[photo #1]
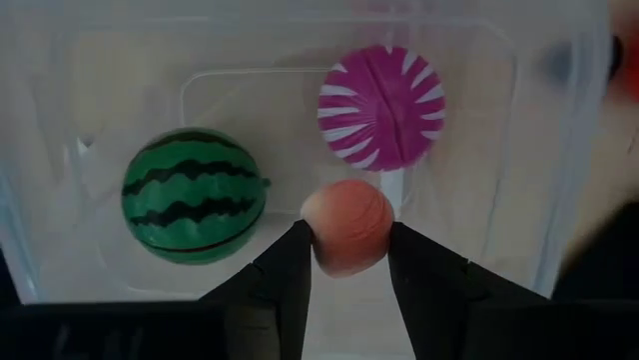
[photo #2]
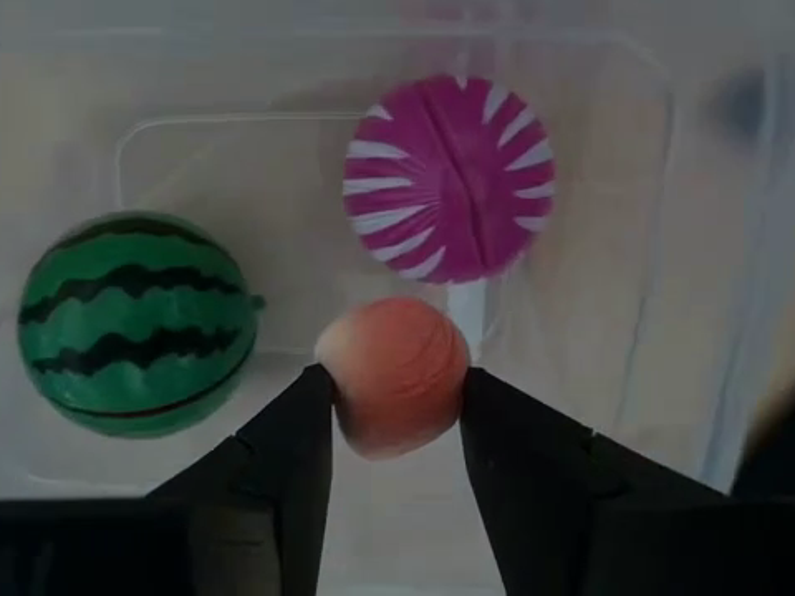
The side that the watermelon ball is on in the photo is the left.
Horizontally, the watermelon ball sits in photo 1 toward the left.
